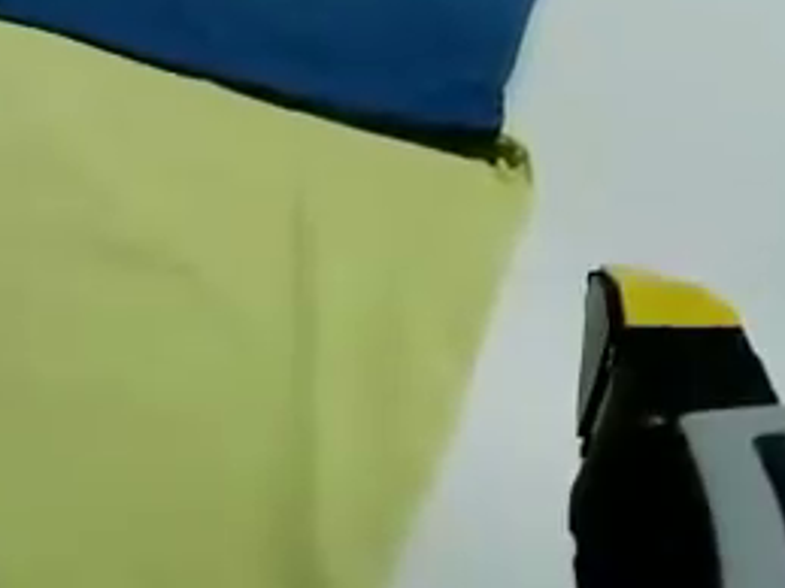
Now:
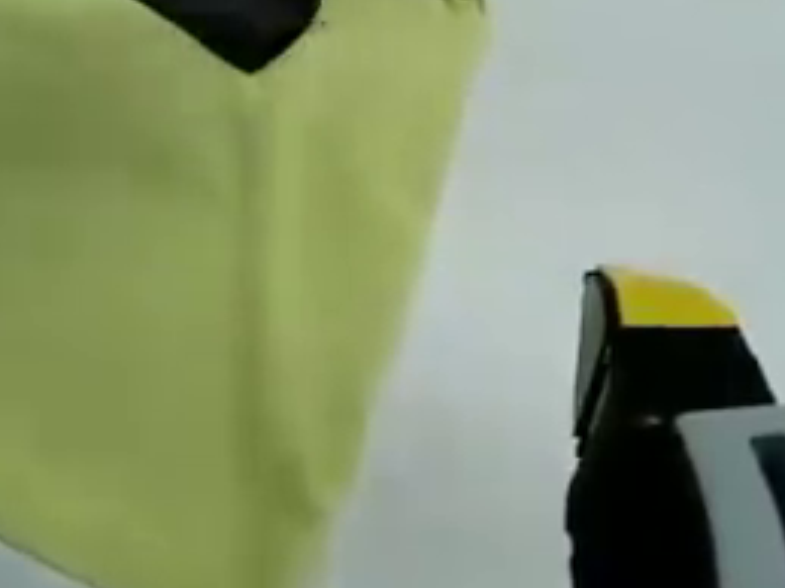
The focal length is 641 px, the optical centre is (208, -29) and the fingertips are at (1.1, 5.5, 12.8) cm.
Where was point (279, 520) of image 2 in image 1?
out of view
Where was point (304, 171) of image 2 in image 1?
[349, 332]
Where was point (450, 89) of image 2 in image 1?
[493, 261]
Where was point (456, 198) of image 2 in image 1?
[489, 361]
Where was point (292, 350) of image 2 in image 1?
[327, 487]
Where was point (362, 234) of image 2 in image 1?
[399, 394]
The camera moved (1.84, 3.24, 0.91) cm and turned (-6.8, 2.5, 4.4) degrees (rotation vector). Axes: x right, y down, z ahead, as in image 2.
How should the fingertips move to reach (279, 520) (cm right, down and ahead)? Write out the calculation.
In image 1: out of view, so can't triangulate
Depth by eye ≈ 11.3 cm
Right of the camera ≈ 1.7 cm
Down from the camera ≈ 13.5 cm
Offset = (right, down, depth) - fingertips = (1.7, 13.5, 11.3) - (1.1, 5.5, 12.8) = (0.6, 8.0, -1.5) cm
If I closed now, would that point be between the fingertips? no
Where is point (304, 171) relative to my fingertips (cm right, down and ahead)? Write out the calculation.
In image 1: (349, 332)
Lens distortion: too large to triangulate
Depth by eye ≈ 19.1 cm
Right of the camera ≈ 3.0 cm
Down from the camera ≈ 6.2 cm
Offset = (right, down, depth) - fingertips = (3.0, 6.2, 19.1) - (1.1, 5.5, 12.8) = (1.9, 0.7, 6.3) cm
If I closed now, would that point be between the fingertips? no
